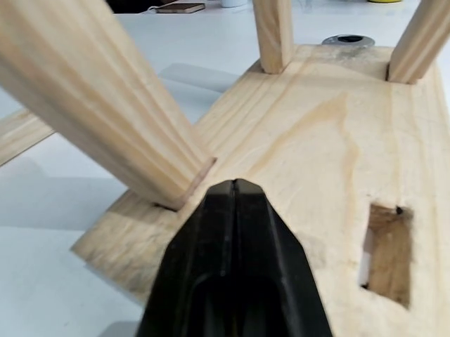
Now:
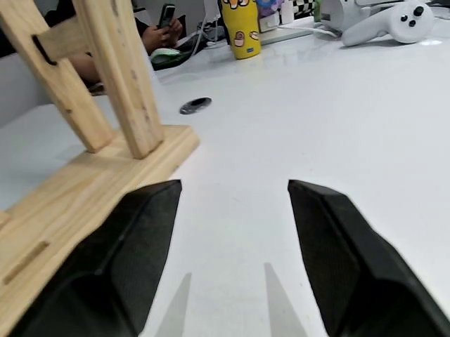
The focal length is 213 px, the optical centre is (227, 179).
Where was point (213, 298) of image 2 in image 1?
out of view
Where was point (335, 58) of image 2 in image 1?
out of view
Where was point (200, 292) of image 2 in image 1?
out of view
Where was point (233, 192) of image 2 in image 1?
out of view
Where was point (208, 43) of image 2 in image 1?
out of view
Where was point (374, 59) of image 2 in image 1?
out of view
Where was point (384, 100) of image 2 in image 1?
out of view
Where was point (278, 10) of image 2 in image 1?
out of view
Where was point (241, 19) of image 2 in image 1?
out of view
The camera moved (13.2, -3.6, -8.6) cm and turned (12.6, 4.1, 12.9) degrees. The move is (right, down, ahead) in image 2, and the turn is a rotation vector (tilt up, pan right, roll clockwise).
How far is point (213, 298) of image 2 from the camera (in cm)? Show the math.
Same point in image 1: out of view, so can't triangulate
Estimated depth ≈ 12.6 cm
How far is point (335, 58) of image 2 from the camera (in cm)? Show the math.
Same point in image 1: out of view, so can't triangulate
Estimated depth ≈ 36.9 cm
